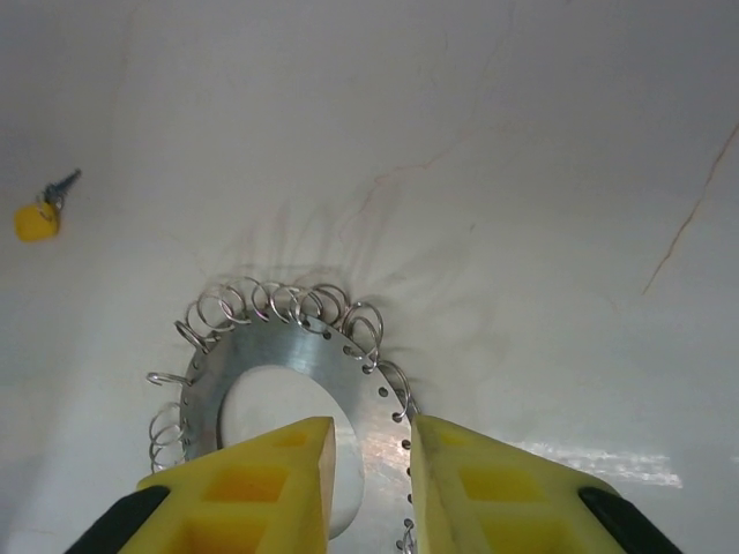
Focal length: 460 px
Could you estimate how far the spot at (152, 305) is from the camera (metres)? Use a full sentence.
Measured from the camera, the spot at (152, 305) is 0.249m away.
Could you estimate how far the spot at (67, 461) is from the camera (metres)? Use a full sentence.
Measured from the camera, the spot at (67, 461) is 0.303m away.
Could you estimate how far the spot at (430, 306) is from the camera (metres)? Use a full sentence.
Measured from the camera, the spot at (430, 306) is 0.180m away.
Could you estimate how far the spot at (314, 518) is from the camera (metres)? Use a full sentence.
Measured from the camera, the spot at (314, 518) is 0.068m away.
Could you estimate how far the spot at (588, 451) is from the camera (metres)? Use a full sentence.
Measured from the camera, the spot at (588, 451) is 0.160m away.
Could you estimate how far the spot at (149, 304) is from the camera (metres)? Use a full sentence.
Measured from the camera, the spot at (149, 304) is 0.250m away.
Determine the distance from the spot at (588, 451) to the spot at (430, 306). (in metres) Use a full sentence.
The vector from the spot at (588, 451) to the spot at (430, 306) has a length of 0.076m.
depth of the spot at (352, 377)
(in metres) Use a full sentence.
The camera sees the spot at (352, 377) at a depth of 0.199m.
